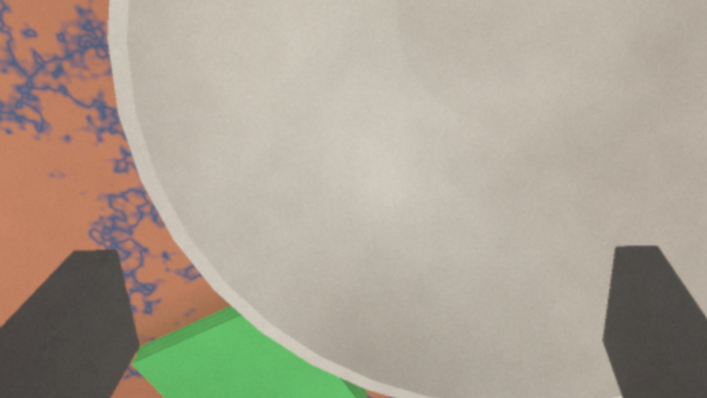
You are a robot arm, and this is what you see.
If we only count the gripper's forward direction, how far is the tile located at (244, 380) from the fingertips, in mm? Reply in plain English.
The forward distance from the fingertips along the gripper's axis to the tile located at (244, 380) is 65 mm.

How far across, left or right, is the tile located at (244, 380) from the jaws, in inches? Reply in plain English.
In the left-right direction, the tile located at (244, 380) is displaced from the claw by 1.9 in to the left.

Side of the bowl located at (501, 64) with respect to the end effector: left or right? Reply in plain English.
For alignment with the bowl located at (501, 64), the direction of travel is right.

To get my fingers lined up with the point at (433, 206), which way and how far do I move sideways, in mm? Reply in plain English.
In the left-right direction, the point at (433, 206) is displaced from the claw by 12 mm to the right.

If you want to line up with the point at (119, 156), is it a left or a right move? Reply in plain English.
For alignment with the point at (119, 156), the direction of travel is left.

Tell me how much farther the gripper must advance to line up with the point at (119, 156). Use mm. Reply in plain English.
Ignoring sideways offset, the point at (119, 156) is ahead of the fingertips along the approach axis by 70 mm.

